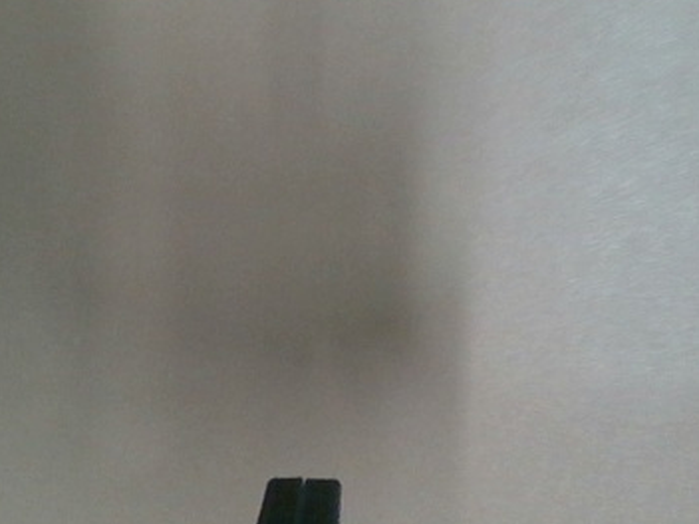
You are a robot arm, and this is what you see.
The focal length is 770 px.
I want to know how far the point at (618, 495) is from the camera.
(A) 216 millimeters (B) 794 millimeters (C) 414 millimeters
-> (A) 216 millimeters
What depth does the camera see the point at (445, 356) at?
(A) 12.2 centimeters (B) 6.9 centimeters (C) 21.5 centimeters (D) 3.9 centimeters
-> (C) 21.5 centimeters
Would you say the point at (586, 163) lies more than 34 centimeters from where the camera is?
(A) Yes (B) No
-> (B) No
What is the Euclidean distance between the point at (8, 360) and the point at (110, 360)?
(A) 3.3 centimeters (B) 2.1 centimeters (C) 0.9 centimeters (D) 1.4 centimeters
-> (A) 3.3 centimeters
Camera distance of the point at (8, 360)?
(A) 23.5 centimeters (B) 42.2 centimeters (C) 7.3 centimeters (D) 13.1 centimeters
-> (A) 23.5 centimeters
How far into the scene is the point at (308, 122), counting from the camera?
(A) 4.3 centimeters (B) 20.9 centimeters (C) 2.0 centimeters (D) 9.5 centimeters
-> (B) 20.9 centimeters
